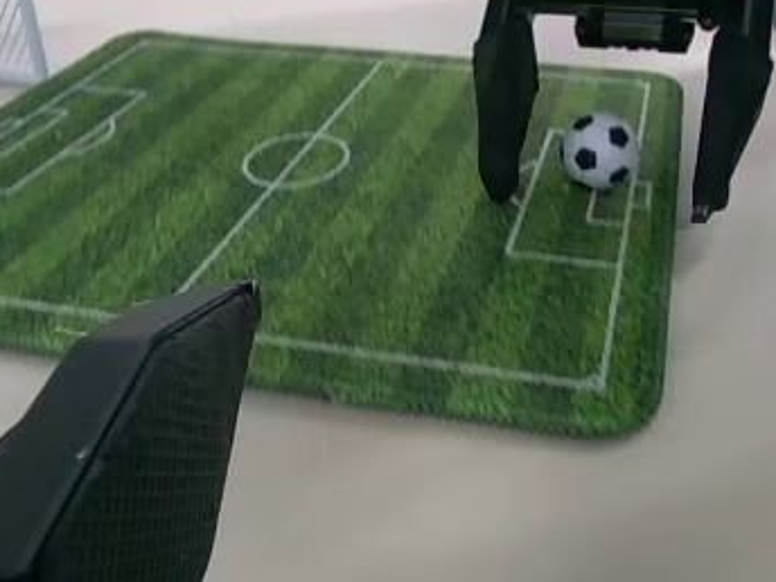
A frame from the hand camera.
* **true width of the soccer ball:** 0.023m
* **the soccer ball depth from viewpoint:** 0.255m
